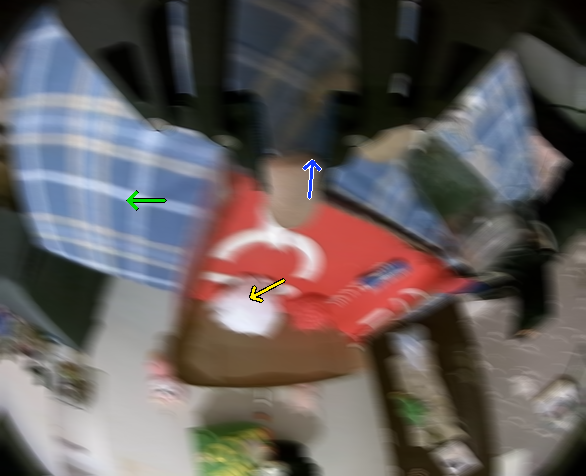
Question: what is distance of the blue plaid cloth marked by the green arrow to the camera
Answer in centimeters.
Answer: In this image, the depth of the blue plaid cloth marked by the green arrow is roughly 18.0 centimeters.

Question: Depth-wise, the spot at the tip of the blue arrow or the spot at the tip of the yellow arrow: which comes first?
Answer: Weighing the spot at the tip of the blue arrow against the spot at the tip of the yellow arrow for camera distance, the nearer is the spot at the tip of the blue arrow.

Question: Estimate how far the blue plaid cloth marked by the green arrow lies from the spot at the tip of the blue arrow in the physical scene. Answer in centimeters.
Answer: The 3D distance between the spot at the tip of the blue arrow and the blue plaid cloth marked by the green arrow comes to 19.5 centimeters.

